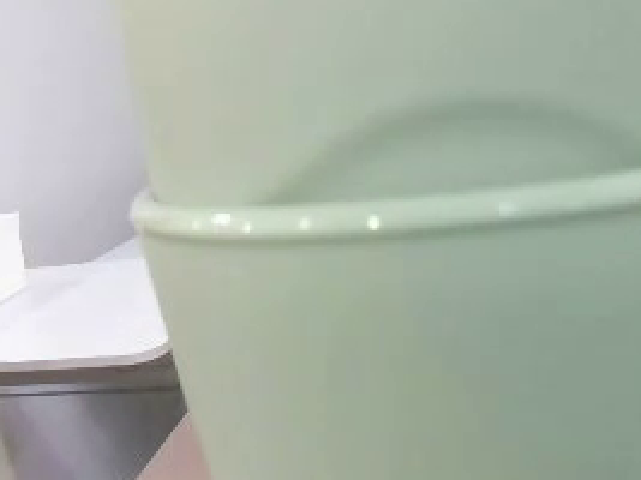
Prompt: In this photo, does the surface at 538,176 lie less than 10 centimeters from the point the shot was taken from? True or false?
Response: true

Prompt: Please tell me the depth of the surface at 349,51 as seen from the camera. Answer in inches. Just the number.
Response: 2.5

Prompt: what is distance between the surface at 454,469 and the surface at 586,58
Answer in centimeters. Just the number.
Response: 3.4

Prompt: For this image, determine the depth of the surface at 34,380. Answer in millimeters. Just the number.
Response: 1184

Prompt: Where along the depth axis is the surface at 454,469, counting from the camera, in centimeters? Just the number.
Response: 6.8

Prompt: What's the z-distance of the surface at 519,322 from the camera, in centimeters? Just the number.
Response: 6.3

